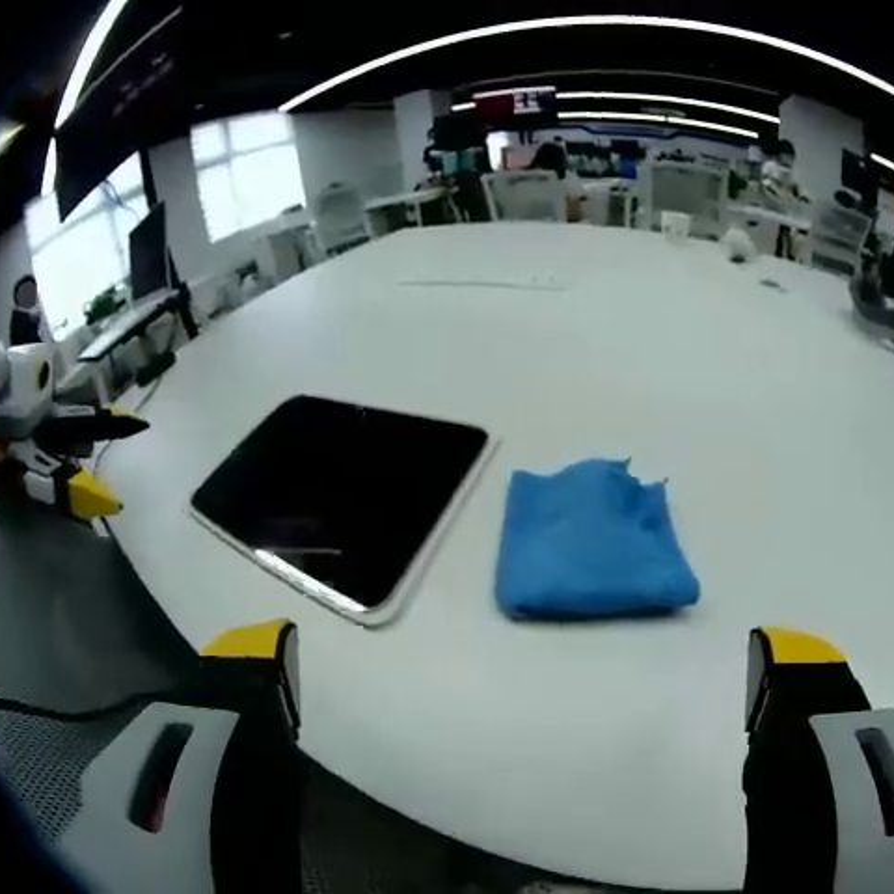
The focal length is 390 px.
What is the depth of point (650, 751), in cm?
12.8
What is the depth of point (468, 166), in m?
3.364
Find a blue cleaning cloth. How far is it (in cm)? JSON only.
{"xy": [587, 550], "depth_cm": 19.0}
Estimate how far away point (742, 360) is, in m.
0.362
